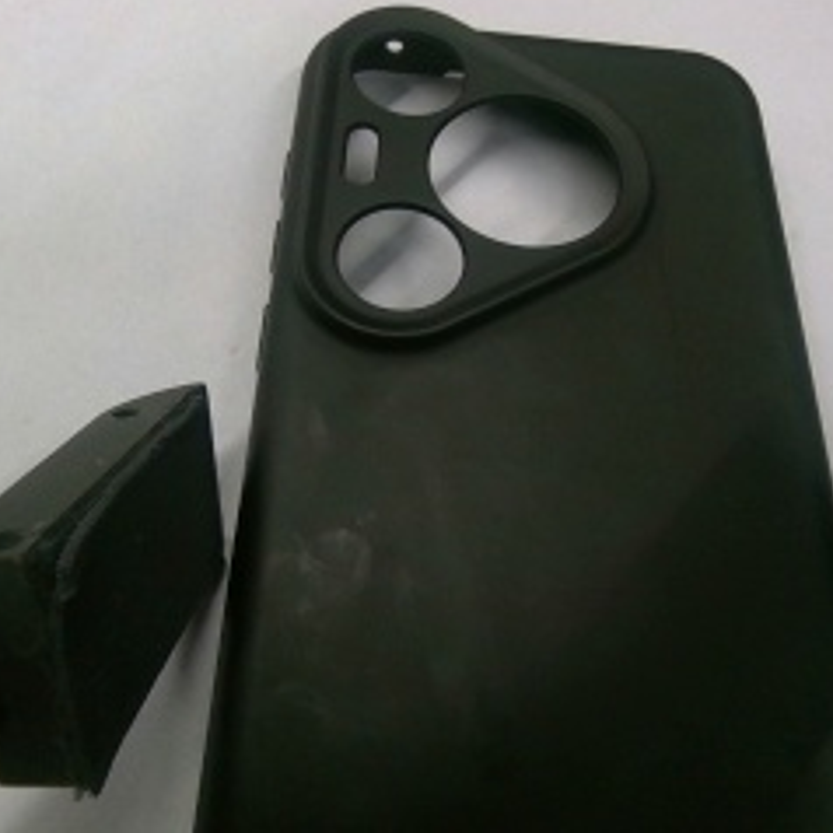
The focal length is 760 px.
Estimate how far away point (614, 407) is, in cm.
10.1
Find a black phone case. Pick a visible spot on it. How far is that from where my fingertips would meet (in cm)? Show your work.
Where the fingertips would meet: pixel (530, 426), depth ≈ 11.2 cm
Black phone case: pixel (540, 649), depth ≈ 8.8 cm
Ahead = object depth − fingertip depth = 8.8 − 11.2 = -2.4 cm
Right of the fingertips ≈ -0.1 cm
Down from the fingertips ≈ 2.5 cm
Straight-line distance = √(ahead² + right² + down²) = √((-2.4)² + (-0.1)² + 2.5²) = 3.5 cm
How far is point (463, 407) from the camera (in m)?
0.099
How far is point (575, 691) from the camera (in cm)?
8.6
